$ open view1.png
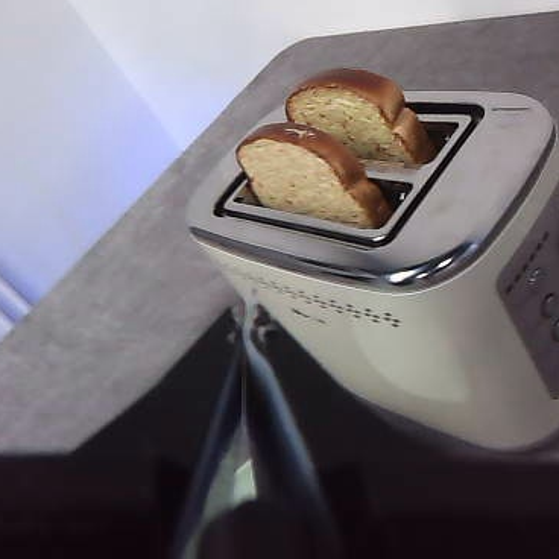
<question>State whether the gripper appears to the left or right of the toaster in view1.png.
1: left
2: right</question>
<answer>1</answer>
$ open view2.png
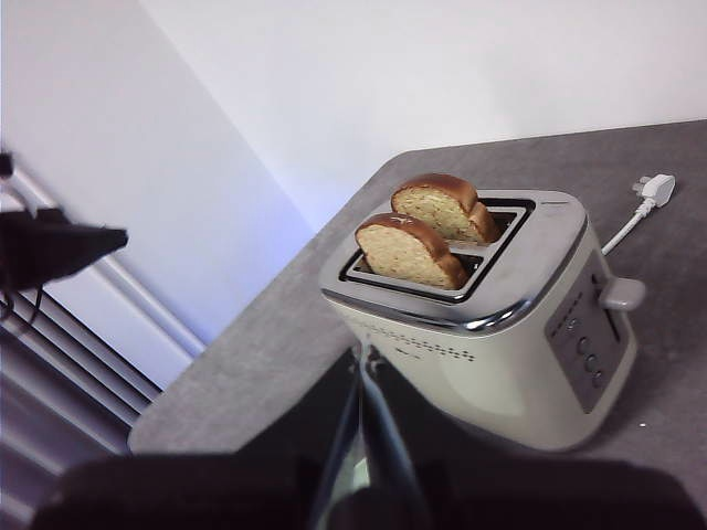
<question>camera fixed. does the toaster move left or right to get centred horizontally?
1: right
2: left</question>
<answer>2</answer>
